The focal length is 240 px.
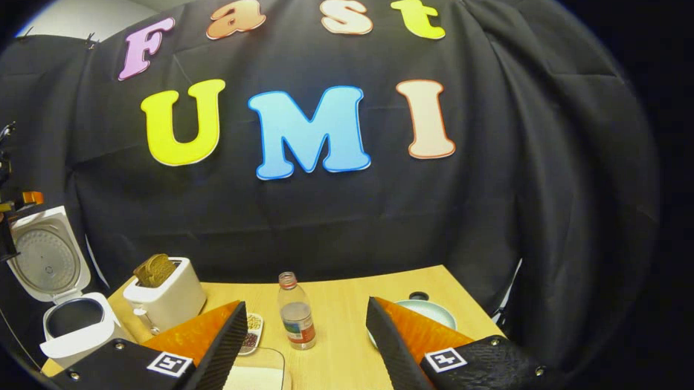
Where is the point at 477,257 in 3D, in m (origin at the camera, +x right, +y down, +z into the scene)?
(0.501, 0.253, 0.773)

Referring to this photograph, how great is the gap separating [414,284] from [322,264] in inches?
12.27

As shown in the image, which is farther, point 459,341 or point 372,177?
point 372,177

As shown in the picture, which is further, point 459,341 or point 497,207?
point 497,207

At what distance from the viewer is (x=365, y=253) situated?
2.558 ft

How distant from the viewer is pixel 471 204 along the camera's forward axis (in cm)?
78.4

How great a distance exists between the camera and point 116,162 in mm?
557

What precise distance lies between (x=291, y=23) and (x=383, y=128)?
55.7 cm

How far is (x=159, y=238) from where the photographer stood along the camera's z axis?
2.106ft

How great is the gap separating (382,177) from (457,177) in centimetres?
28.4

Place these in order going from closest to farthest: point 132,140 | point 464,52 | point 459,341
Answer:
point 459,341, point 132,140, point 464,52

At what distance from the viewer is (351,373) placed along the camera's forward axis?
33.9 centimetres

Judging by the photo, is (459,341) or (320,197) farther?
(320,197)

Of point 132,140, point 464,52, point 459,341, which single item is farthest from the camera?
point 464,52

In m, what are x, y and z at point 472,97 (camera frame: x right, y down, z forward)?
(0.487, -0.407, 0.738)

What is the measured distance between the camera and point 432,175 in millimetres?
777

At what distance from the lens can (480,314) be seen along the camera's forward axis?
1.504ft

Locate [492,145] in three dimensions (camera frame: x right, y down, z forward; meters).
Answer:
(0.534, -0.200, 0.732)

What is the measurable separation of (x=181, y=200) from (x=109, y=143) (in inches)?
16.90

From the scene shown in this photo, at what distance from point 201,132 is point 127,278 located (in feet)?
2.543

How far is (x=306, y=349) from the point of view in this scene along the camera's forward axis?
1.330 ft

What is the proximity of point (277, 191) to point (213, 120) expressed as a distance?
0.334m

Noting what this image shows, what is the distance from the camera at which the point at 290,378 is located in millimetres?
296
